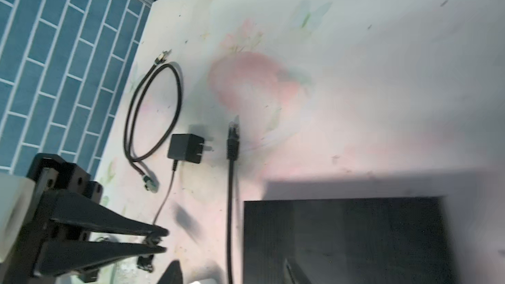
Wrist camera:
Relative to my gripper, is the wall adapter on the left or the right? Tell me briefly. Left, judging by the image.
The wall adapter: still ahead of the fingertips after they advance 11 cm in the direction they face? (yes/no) yes
